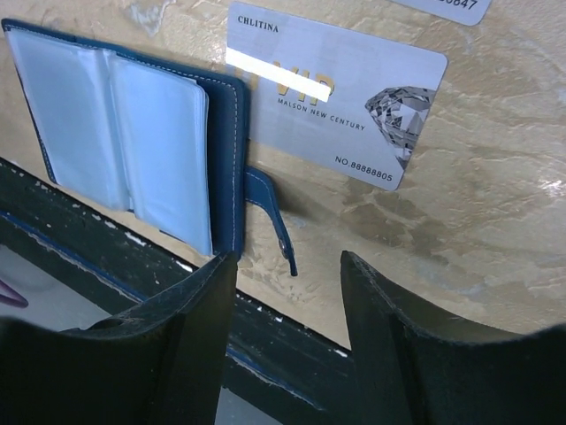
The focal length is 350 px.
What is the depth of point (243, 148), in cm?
15.8
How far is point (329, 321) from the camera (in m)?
0.202
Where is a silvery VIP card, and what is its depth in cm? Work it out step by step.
Pixel: (342, 97)
Edges: (240, 76), (423, 124)
Size in pixels = √((423 - 240)² + (124 - 76)²) = 189 px
Physical size ≈ 7.8 cm
Depth = focal length · physical size / size in pixels = 350 · 7.8 / 189 = 14.4 cm
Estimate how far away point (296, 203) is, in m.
0.169
